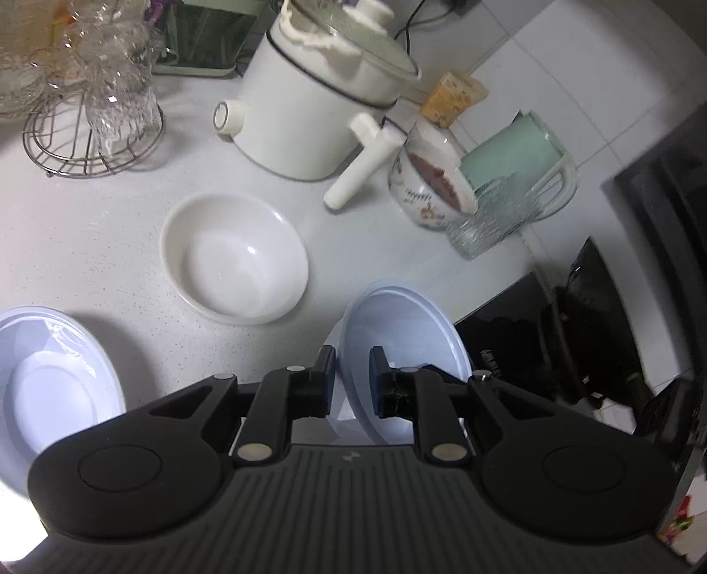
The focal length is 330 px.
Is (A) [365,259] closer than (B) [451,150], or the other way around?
(A) [365,259]

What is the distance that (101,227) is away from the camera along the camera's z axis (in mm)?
213

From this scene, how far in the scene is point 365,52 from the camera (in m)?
0.239

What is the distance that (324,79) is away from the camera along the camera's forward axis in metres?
0.261

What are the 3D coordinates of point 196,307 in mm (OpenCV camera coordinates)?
(-103, 20, 201)

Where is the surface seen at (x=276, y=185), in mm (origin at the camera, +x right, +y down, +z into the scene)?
(-85, -104, 356)

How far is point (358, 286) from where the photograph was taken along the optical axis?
1.164 feet

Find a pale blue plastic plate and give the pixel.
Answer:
(49,389)

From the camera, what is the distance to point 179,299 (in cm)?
23.4

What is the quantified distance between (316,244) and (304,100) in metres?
0.150

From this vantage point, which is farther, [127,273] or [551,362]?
[551,362]

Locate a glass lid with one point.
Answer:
[363, 35]

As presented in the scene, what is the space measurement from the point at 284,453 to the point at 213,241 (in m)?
0.248

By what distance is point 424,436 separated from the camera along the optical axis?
67 millimetres

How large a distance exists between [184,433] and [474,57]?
0.973 metres

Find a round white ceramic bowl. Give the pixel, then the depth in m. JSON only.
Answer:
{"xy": [234, 261], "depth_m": 0.280}

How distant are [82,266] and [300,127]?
23.9 centimetres

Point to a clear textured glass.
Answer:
(491,221)

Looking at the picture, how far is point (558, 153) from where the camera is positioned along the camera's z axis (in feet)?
1.580

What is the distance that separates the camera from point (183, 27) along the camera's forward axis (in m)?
0.282

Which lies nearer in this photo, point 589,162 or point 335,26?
point 335,26
